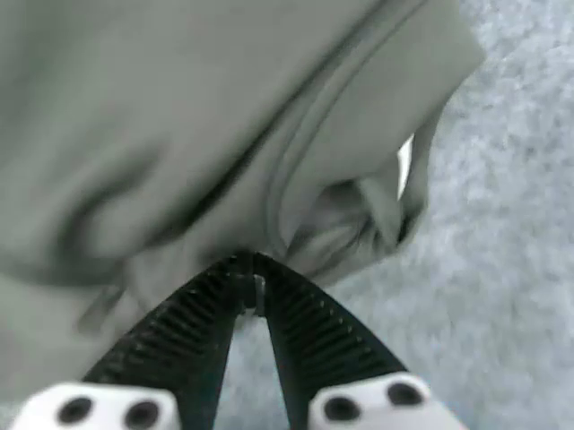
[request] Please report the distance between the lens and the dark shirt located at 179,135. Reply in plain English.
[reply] The camera is 0.123 m from the dark shirt located at 179,135.
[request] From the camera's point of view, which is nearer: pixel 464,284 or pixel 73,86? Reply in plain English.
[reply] Pixel 73,86, by the look of it.
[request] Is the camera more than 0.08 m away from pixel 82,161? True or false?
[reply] true
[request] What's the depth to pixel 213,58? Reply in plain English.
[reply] 0.114 m from the camera.
